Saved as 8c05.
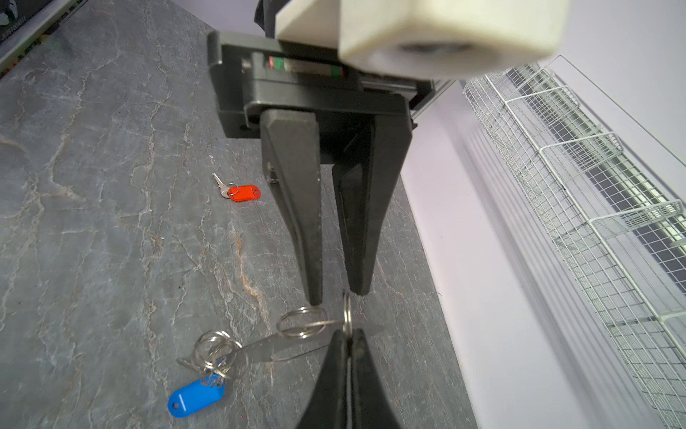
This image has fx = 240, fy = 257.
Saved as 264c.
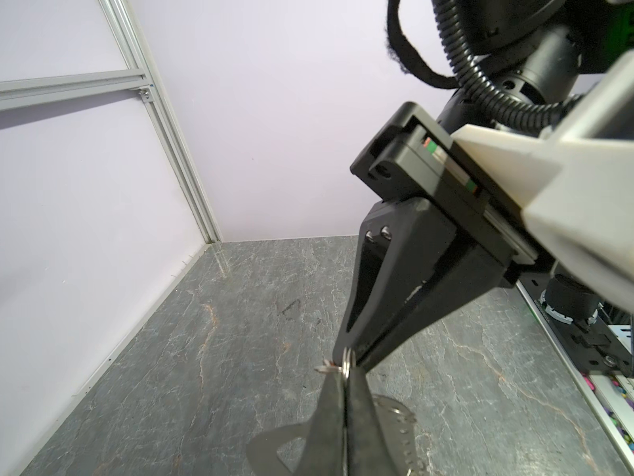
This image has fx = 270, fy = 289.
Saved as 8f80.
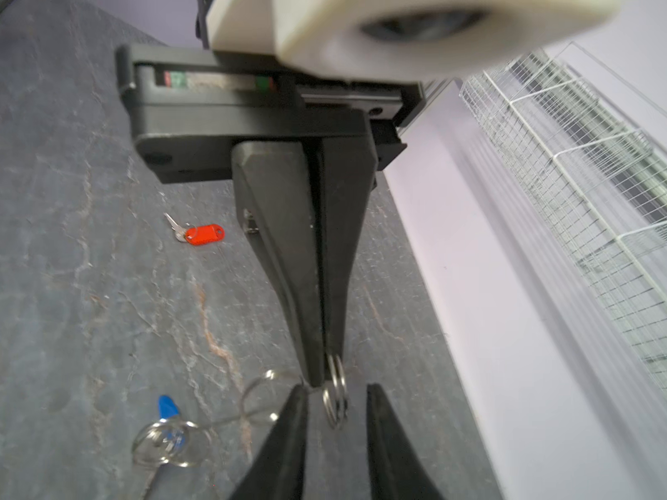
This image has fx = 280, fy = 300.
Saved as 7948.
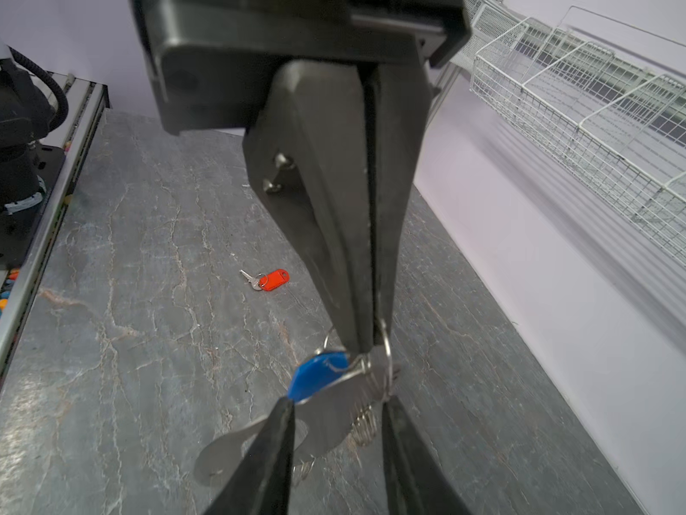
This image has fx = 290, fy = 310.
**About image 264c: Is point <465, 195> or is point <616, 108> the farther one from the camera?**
point <465, 195>

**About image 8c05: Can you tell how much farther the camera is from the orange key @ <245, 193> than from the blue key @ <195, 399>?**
14.3 centimeters

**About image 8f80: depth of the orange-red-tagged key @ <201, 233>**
34.6 centimeters

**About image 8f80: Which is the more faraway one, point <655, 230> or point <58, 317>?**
point <655, 230>

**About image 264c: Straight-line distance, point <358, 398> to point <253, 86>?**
65.2 centimeters

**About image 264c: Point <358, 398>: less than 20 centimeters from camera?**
yes

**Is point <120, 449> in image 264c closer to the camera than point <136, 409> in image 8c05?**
no

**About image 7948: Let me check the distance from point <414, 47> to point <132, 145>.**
54.7 centimeters

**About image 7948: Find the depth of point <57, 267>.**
30.6 centimeters

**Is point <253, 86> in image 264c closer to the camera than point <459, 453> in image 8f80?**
no

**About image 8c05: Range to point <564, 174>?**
46.3 centimeters

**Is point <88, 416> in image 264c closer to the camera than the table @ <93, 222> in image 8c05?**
no

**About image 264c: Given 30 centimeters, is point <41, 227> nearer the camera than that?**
no

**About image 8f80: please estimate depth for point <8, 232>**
24.1 centimeters

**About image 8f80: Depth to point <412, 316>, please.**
53.0 centimeters

